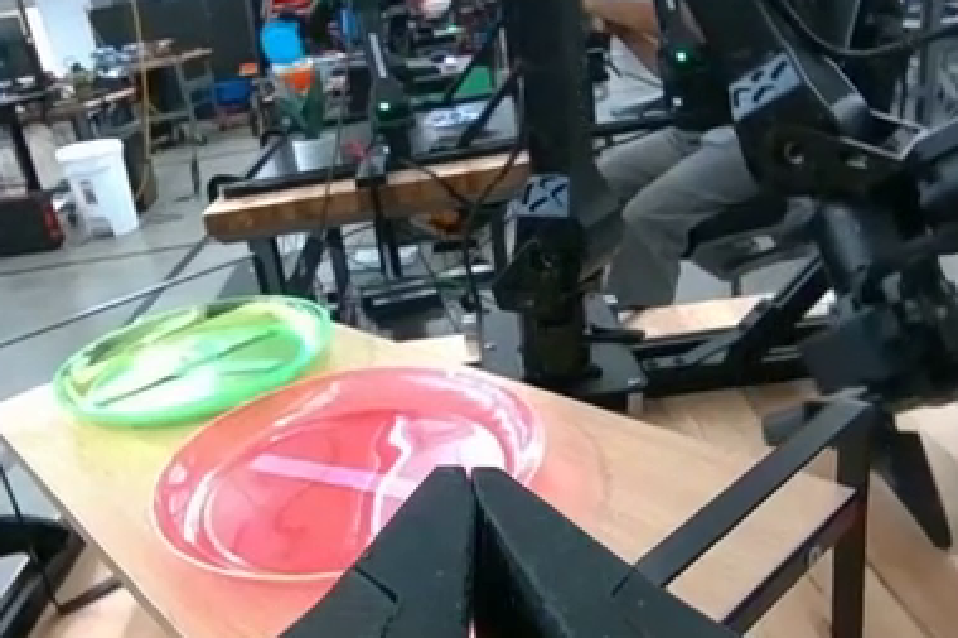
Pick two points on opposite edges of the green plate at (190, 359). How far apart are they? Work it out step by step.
Real size: about 15.3 cm
Edges: (57, 392), (328, 333)
Size in the image = sqrt((328 - 57)^2 + (392 - 333)^2) = 277 px
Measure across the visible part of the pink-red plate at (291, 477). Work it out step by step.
Real size: about 15.9 cm
Edges: (171, 546), (506, 387)
Size in the image = sqrt((506 - 171)^2 + (546 - 387)^2) = 371 px
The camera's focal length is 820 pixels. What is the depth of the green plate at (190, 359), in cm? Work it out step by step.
Depth = focal length * real size / size in the image = 820 * 15.3 / 277 = 45.3 cm
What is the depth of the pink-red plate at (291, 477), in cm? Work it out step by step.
Depth = focal length * real size / size in the image = 820 * 15.9 / 371 = 35.1 cm
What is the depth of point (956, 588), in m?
0.422
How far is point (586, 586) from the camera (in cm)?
7.0
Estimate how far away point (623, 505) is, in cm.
29.5
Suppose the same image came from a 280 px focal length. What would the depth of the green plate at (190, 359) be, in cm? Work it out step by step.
Depth = focal length * real size / size in the image = 280 * 15.3 / 277 = 15.5 cm
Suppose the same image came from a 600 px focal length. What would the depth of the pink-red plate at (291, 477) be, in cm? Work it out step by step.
Depth = focal length * real size / size in the image = 600 * 15.9 / 371 = 25.7 cm
